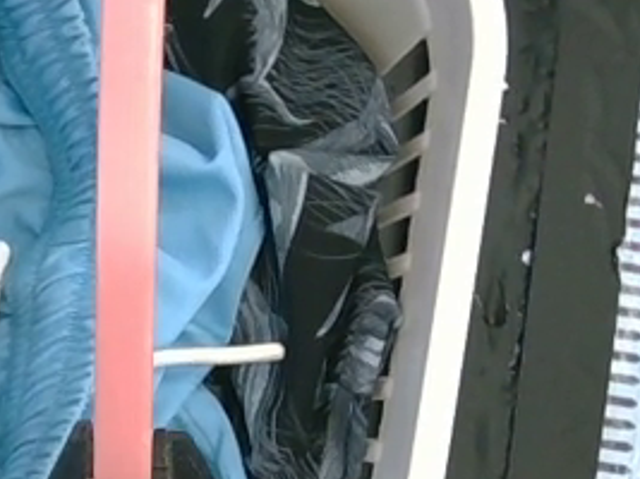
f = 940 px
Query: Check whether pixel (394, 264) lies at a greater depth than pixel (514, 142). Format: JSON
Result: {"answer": false}
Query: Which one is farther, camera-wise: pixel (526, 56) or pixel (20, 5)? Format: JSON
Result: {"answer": "pixel (526, 56)"}
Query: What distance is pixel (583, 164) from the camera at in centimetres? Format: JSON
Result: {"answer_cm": 50}
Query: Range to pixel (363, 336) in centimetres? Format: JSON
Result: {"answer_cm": 33}
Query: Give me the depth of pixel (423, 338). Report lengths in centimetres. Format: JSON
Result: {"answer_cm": 31}
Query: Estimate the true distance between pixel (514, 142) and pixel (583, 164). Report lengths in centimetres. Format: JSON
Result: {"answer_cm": 4}
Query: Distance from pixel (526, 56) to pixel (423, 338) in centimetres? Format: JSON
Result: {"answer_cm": 24}
